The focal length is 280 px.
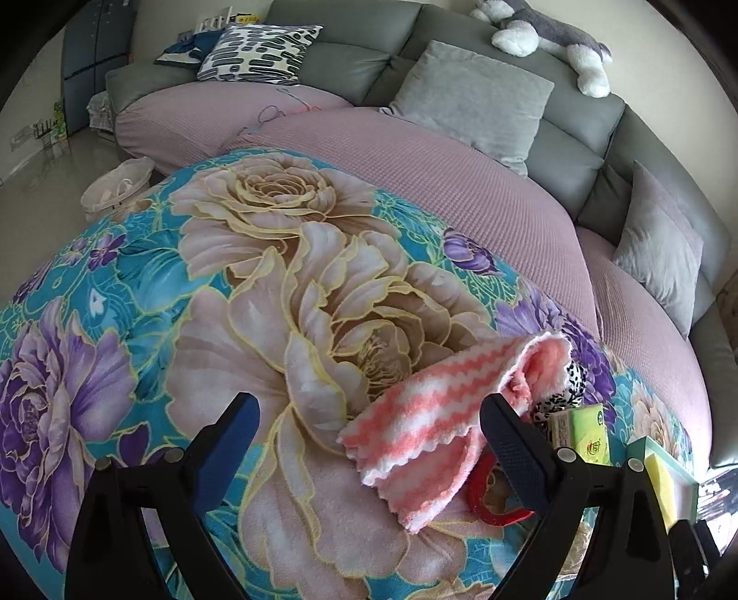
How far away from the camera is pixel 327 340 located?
0.628 feet

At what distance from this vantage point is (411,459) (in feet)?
0.476

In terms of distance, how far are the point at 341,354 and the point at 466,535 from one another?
15.1 cm

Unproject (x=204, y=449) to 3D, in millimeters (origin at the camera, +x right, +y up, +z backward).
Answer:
(-51, -41, -70)

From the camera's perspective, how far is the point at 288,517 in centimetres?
12.5

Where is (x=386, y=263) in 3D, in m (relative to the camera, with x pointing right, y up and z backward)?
(0.017, 0.048, -0.247)

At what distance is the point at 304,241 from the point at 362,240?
2.12 inches

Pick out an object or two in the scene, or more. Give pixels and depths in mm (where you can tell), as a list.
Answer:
- red ring (488, 498)
- small white basket (117, 186)
- pink-and-white striped cloth (442, 415): 157 mm

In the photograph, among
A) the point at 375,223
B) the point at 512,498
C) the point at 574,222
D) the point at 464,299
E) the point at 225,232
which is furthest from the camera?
the point at 574,222

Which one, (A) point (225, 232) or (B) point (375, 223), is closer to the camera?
(A) point (225, 232)

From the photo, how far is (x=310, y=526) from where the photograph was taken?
0.126 meters

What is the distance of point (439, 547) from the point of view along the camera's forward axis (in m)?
0.128

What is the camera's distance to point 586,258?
53.2 cm

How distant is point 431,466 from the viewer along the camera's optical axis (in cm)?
14.1

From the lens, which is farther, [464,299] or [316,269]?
[464,299]

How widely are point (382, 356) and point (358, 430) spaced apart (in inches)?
2.33

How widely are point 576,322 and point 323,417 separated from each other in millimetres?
330

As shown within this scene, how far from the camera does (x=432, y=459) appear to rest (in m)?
0.144
